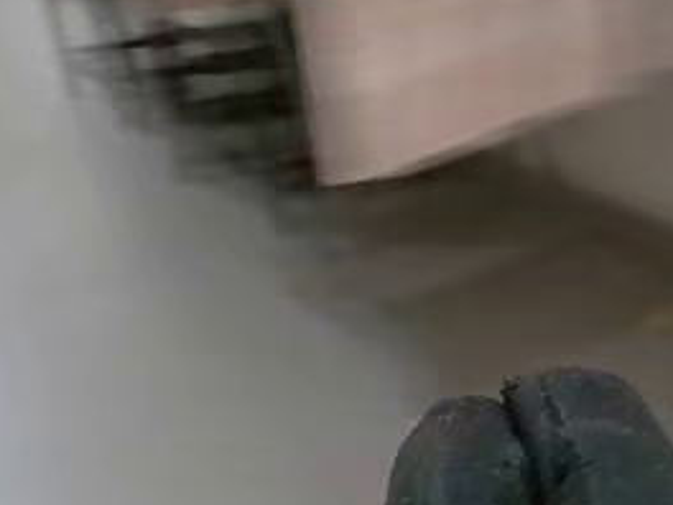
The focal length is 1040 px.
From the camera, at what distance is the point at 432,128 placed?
1.078m

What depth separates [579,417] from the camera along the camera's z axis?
0.080m

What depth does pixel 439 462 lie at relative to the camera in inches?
3.17

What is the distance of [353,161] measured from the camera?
1.050 meters

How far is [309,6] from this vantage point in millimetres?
985

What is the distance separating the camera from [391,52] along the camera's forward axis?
103.1 cm

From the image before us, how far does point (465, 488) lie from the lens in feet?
0.249
